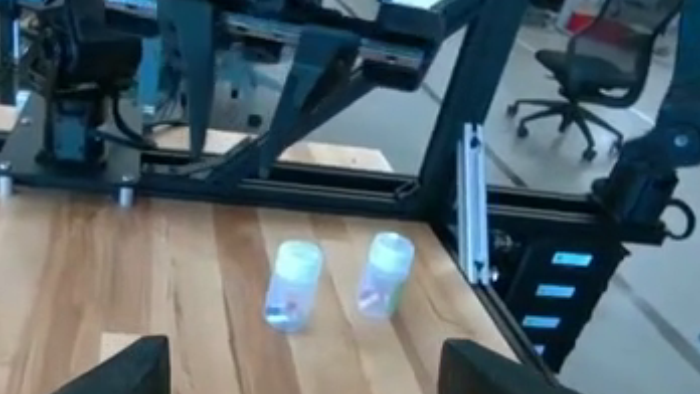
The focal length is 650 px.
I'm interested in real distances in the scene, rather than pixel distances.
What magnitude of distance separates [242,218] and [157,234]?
89 mm

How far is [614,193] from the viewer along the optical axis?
76.7 cm

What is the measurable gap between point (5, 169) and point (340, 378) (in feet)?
1.13

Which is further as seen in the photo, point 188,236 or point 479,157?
point 479,157

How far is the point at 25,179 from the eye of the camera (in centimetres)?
54.9

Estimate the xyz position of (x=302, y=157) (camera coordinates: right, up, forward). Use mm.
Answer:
(-56, 44, 745)

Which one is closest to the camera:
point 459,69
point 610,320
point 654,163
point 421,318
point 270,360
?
point 270,360

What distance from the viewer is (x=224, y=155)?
0.63 m

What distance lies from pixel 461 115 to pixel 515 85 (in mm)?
3659

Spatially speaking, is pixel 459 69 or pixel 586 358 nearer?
pixel 459 69

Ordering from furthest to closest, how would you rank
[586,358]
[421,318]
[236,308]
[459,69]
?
1. [586,358]
2. [459,69]
3. [421,318]
4. [236,308]

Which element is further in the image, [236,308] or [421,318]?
[421,318]

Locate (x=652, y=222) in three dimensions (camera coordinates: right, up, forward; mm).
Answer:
(327, -30, 763)

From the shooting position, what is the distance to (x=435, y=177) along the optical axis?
669 millimetres

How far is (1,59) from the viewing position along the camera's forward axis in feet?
7.51

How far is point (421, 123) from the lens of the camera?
3.49m

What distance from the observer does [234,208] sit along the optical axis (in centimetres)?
62.0

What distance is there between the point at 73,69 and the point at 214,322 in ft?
0.81

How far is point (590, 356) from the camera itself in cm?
205.5

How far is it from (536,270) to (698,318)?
2.02 meters

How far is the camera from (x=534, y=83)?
13.988 feet

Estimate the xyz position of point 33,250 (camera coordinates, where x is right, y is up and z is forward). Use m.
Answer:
(-0.248, -0.041, 0.481)

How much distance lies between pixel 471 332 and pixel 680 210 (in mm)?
386
